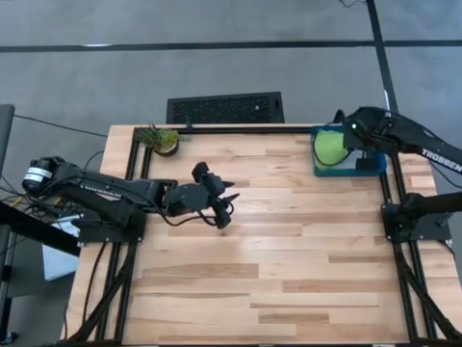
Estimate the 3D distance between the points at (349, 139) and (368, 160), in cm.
9.0
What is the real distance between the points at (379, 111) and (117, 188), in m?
0.719
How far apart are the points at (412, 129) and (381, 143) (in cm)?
7.3
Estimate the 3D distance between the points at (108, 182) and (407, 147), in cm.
69.5
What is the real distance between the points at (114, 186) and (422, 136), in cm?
71.0
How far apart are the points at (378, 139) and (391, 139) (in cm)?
3.1
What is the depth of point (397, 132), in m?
0.706
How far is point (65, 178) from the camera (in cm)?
65.7
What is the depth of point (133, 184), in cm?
71.1
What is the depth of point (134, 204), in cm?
71.3
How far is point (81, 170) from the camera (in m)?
0.678
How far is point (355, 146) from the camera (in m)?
0.870
